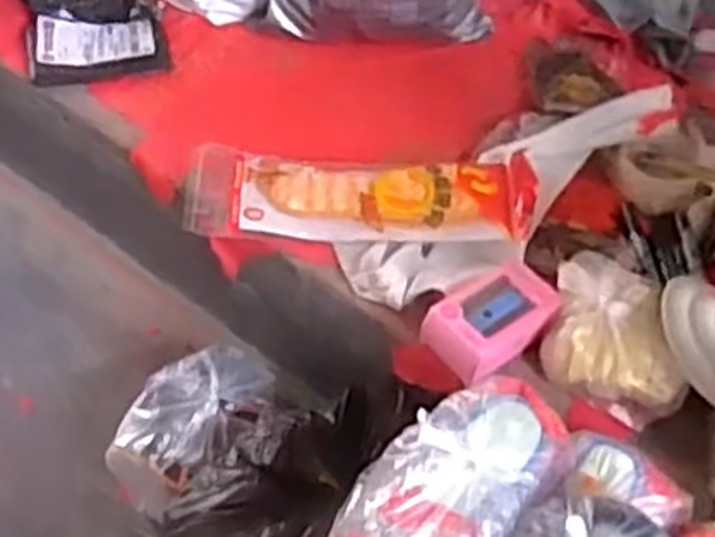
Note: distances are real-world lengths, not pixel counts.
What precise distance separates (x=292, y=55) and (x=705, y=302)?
1.739ft

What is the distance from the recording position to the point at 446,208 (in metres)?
0.98

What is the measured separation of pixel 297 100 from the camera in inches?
43.75

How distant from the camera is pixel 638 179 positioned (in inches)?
41.55

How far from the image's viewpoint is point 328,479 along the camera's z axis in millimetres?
832

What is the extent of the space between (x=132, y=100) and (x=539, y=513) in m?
0.62

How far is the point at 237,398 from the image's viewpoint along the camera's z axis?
943 millimetres

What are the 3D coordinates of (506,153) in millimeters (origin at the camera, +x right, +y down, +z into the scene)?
(145, -113, 1026)

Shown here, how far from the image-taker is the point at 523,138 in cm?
104.1

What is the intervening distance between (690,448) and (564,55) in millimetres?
515

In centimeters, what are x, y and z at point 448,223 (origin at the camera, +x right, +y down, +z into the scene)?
(8.4, -4.1, 97.0)

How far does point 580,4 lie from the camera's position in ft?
4.02

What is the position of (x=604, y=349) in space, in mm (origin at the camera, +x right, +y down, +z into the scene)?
(205, 70, 859)

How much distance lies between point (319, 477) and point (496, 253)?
288mm

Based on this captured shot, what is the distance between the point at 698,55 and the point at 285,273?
0.58 meters

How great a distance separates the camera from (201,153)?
1003 mm

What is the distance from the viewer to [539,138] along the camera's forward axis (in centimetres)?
103.5
